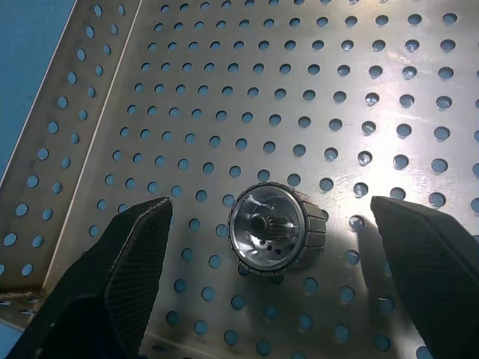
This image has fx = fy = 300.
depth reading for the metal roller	4.3 in
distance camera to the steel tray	5.1 in
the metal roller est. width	1.5 in
